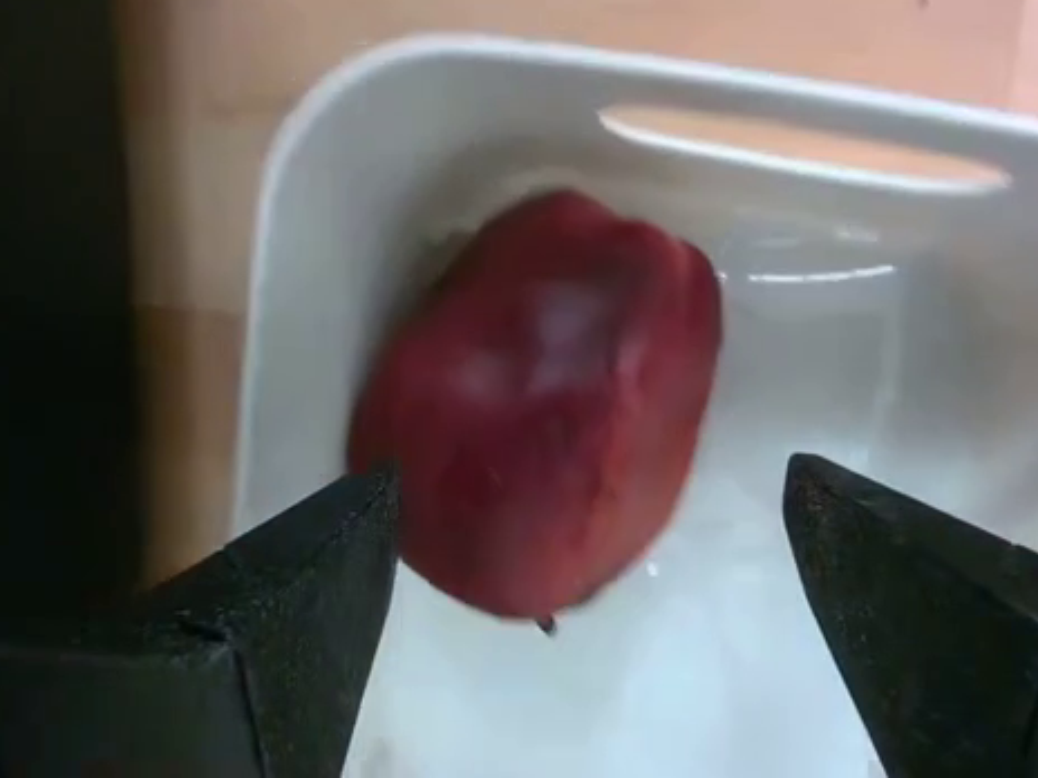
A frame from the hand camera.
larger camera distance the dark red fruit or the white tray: the white tray
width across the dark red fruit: 7 cm
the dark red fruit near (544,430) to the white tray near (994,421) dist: 11 cm
